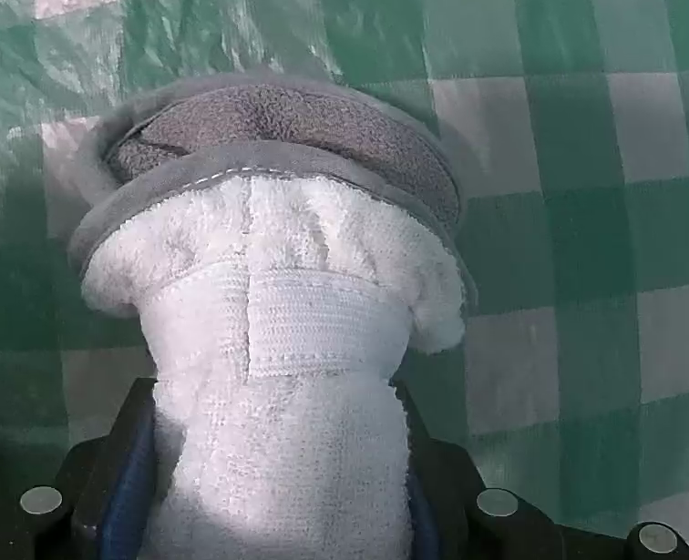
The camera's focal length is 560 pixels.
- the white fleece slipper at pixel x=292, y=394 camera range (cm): 9.0
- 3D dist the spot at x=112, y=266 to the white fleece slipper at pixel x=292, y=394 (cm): 4.1
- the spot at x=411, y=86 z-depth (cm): 15.5
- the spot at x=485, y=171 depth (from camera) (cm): 15.8
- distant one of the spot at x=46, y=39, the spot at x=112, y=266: spot at x=46, y=39
